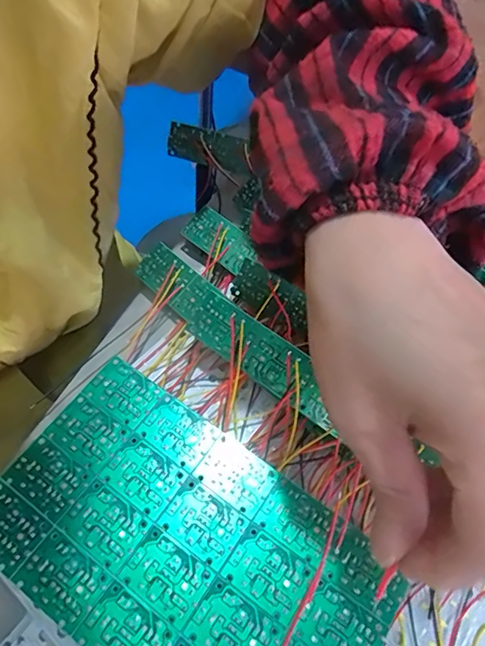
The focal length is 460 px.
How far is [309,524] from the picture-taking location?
210 mm

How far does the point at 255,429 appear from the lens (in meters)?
0.247

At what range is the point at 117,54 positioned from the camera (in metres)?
0.212

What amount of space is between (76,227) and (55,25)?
0.323 ft

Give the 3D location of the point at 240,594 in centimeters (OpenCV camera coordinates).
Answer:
(-0.1, 11.5, 19.5)

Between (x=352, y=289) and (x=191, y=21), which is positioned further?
(x=191, y=21)

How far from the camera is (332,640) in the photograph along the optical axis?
0.618ft

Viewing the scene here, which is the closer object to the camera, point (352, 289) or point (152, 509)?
point (352, 289)

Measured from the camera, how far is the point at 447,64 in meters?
0.188

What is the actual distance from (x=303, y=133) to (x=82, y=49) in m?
0.096

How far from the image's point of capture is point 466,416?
11.8 centimetres

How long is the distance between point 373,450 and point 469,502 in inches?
1.26

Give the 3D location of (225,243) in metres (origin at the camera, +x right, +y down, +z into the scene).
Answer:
(-0.011, -0.051, 0.295)

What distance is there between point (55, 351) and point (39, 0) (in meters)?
0.215

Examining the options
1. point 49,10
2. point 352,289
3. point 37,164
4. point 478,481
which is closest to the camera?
point 478,481

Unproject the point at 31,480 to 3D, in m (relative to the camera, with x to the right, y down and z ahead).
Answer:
(-0.097, 0.073, 0.212)

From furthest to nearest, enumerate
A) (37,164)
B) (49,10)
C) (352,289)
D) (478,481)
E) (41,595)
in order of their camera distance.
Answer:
(37,164), (41,595), (49,10), (352,289), (478,481)

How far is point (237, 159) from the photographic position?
0.345 meters

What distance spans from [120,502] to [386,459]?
0.125m

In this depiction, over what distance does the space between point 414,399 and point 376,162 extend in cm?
7.9

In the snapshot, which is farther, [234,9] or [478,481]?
[234,9]

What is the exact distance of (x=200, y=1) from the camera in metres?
0.214

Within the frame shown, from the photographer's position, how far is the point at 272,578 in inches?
7.82
